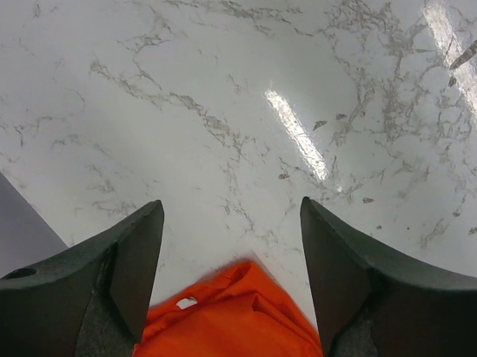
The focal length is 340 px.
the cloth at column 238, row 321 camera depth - 38 centimetres
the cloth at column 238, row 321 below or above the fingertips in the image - below
